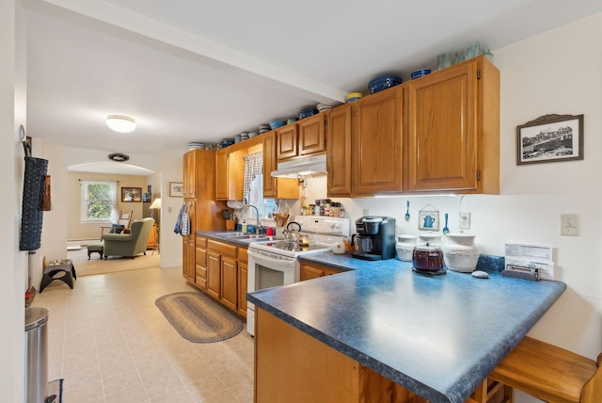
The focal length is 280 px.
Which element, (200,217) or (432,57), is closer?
(432,57)

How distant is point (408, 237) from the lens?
209cm

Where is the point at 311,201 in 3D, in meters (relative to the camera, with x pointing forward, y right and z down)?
(3.14, 0.12, 0.01)

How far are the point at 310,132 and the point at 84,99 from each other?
7.25 ft

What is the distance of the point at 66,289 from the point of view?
4.27 metres

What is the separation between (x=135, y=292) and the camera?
415 centimetres

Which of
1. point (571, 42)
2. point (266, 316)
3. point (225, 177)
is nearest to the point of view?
point (266, 316)

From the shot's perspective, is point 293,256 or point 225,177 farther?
point 225,177

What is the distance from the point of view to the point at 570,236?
5.03 feet

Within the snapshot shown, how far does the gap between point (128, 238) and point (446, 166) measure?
6814mm

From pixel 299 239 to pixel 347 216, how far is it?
0.58 m

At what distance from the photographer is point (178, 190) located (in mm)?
5949

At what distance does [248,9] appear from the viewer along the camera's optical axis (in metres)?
1.46

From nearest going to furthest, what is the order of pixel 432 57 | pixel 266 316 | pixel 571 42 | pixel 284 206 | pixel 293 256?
pixel 266 316
pixel 571 42
pixel 432 57
pixel 293 256
pixel 284 206

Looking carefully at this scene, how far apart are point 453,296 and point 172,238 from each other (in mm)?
5673

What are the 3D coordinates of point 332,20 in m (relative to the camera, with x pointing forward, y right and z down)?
(1.54, 0.17, -0.99)

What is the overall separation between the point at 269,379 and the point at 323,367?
15.3 inches

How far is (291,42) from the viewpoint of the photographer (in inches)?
69.2

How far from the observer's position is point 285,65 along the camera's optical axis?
205 cm

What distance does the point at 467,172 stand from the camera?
64.2 inches

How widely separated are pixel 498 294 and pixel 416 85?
1333 millimetres

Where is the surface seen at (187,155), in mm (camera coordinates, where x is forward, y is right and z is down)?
(4672, -1877, -755)

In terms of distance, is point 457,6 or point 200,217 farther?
point 200,217
